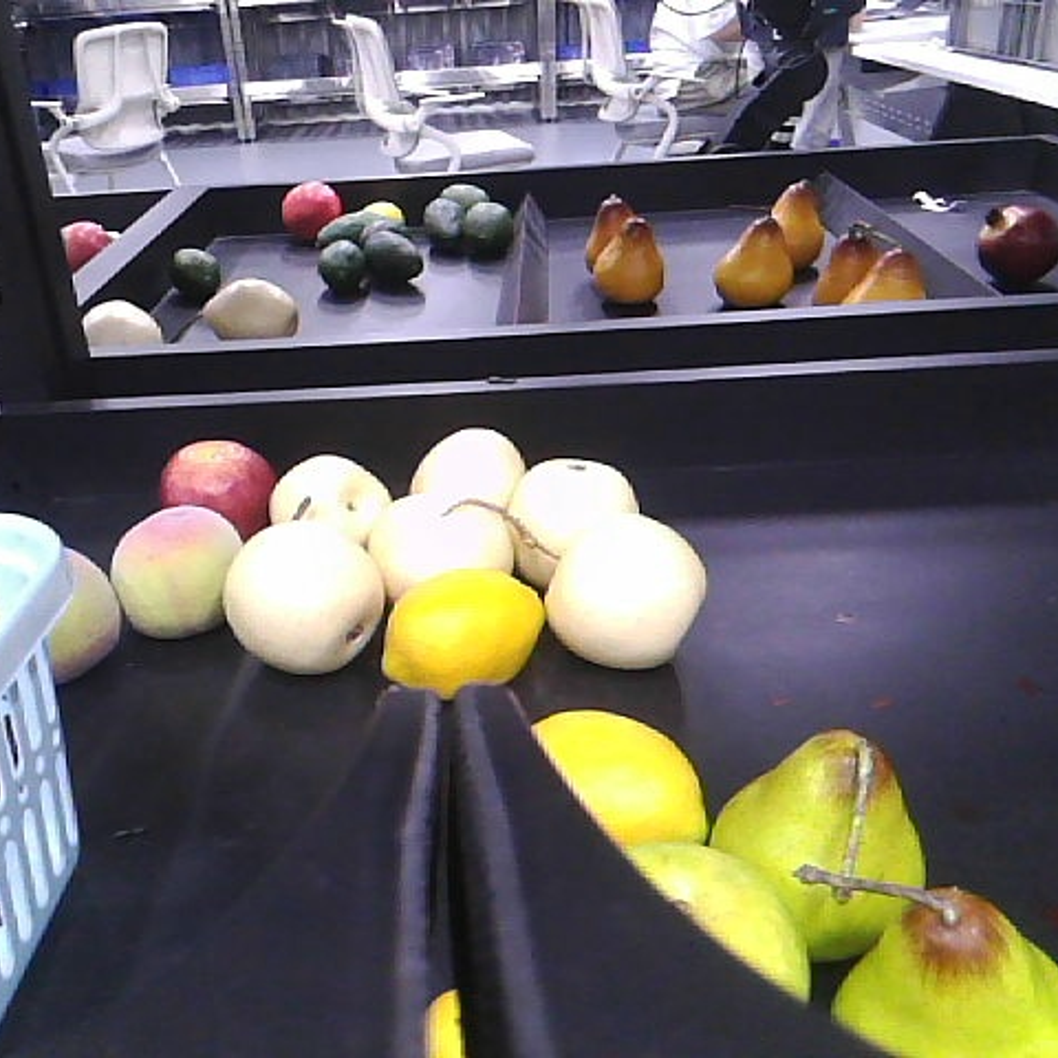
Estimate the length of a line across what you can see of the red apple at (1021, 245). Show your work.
Physical size ≈ 8.3 cm
Opposite edges: (988, 212), (1047, 271)
Size in the image = √((1047 − 988)² + (271 − 212)²) = 83 px
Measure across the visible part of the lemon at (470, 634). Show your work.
Physical size ≈ 7.4 cm
Opposite edges: (394, 608), (530, 655)
Size in the image = √((530 − 394)² + (655 − 608)²) = 144 px
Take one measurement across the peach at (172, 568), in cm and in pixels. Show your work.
Physical size ≈ 8.0 cm
Opposite edges: (155, 638), (188, 505)
Size in the image = √((188 − 155)² + (638 − 505)²) = 137 px
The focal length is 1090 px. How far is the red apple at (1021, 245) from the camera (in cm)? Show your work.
Distance from the camera = focal length × physical size ÷ size in the image = 1090 × 8.3 ÷ 83 = 109.0 cm
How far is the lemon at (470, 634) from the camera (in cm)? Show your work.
Distance from the camera = focal length × physical size ÷ size in the image = 1090 × 7.4 ÷ 144 = 56.0 cm
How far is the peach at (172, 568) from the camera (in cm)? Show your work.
Distance from the camera = focal length × physical size ÷ size in the image = 1090 × 8.0 ÷ 137 = 63.6 cm
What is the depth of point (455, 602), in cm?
55.1
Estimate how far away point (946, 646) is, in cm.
58.4
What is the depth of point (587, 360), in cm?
88.7
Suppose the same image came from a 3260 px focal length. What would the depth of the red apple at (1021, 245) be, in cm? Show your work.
Distance from the camera = focal length × physical size ÷ size in the image = 3260 × 8.3 ÷ 83 = 326.0 cm
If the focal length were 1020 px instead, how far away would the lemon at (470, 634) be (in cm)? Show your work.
Distance from the camera = focal length × physical size ÷ size in the image = 1020 × 7.4 ÷ 144 = 52.4 cm
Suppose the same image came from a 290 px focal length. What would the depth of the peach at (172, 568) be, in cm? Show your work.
Distance from the camera = focal length × physical size ÷ size in the image = 290 × 8.0 ÷ 137 = 16.9 cm
